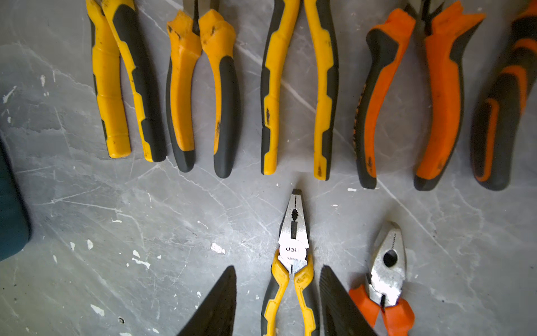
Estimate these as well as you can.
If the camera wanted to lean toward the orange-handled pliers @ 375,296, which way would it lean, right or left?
Right
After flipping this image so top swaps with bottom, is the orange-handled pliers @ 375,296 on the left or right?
Right
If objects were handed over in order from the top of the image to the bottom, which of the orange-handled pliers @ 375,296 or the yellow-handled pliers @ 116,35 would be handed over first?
The yellow-handled pliers
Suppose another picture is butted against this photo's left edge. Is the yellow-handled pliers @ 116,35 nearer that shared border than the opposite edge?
Yes
